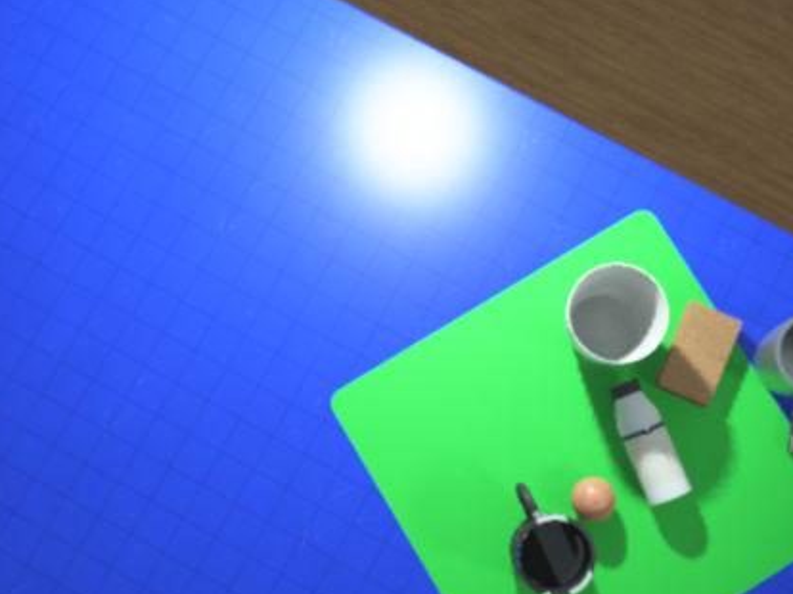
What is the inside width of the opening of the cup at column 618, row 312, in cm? 9.0 centimeters
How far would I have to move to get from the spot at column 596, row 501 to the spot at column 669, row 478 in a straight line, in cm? 7.3 centimeters
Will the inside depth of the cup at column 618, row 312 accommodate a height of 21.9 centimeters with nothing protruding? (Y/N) N
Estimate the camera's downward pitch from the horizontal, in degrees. 80 degrees
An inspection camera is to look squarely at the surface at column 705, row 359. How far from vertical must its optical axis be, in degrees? 0 degrees
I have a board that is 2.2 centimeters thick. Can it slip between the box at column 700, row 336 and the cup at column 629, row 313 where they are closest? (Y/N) Y
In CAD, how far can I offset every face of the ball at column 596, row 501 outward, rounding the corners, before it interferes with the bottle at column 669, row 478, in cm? 2.8 centimeters
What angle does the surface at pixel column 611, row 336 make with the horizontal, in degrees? 0 degrees
